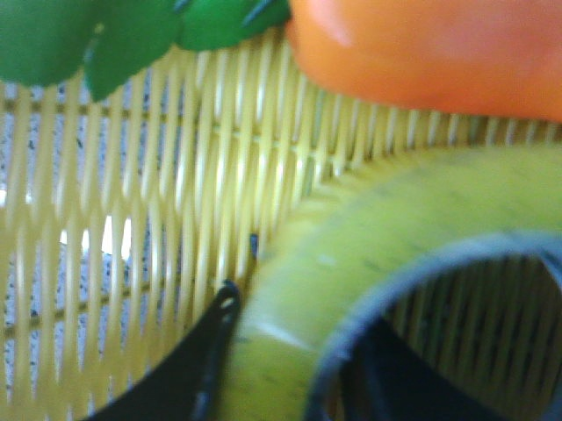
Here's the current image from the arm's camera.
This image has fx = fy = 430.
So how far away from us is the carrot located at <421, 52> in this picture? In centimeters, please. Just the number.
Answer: 9.2
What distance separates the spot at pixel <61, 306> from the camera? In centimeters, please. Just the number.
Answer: 9.6
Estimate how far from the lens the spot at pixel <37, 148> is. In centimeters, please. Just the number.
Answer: 8.7
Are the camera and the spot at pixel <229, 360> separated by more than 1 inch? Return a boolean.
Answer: true
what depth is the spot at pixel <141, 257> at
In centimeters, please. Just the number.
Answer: 11.4
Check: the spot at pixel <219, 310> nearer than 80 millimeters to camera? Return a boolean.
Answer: false
